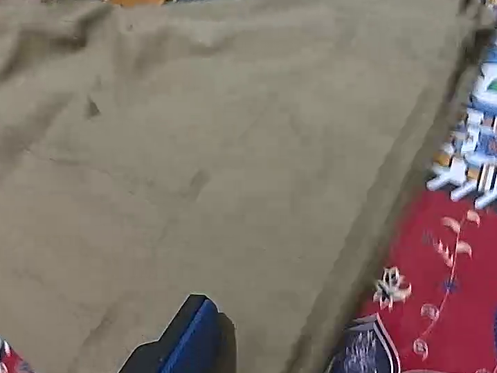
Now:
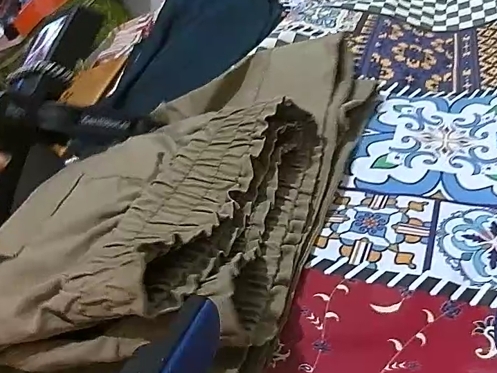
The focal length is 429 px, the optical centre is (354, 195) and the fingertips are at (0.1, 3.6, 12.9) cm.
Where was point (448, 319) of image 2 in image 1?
out of view
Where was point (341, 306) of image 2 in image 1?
[473, 239]
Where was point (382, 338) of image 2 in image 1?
out of view
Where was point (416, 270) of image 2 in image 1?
out of view
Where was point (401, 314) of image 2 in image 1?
out of view
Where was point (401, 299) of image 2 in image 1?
out of view
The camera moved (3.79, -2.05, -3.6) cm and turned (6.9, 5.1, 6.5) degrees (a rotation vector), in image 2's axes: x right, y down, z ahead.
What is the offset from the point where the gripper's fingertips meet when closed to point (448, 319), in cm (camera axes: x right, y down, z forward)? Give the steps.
Same point in image 1: out of view, so can't triangulate
Estimated depth ≈ 18.6 cm
Right of the camera ≈ 4.3 cm
Down from the camera ≈ 5.6 cm
Offset = (right, down, depth) - fingertips = (4.3, 5.6, 18.6) - (0.1, 3.6, 12.9) = (4.2, 2.0, 5.7) cm
Between the fingers? no
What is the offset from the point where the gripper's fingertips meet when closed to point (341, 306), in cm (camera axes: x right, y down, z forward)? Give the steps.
Same point in image 1: (473, 239)
Lens distortion: small
With the camera's turn undone = (473, 239) rotated by (-6.9, -5.1, -6.5) degrees = (442, 279)
Disparity in x = 442 - 341 = 101 px
Pixels from centre = 442 - 354 = 88 px
Depth = (focal length · move right - pixels from centre · move ahead) / disparity = (429 · 3.79 - 88 · (-3.6)) / 101 = (1625.91 - (-316.8)) / 101 = 1942.71 / 101 = 19.2 cm
Right of the camera = (x - centre x) · depth / focal length = (341 - 354) · 19.2 / 429 = -0.6 cm
Down from the camera = (y - centre y) · depth / focal length = (306 - 195) · 19.2 / 429 = 5.0 cm
Offset = (right, down, depth) - fingertips = (-0.6, 5.0, 19.2) - (0.1, 3.6, 12.9) = (-0.7, 1.4, 6.3) cm
Between the fingers? no
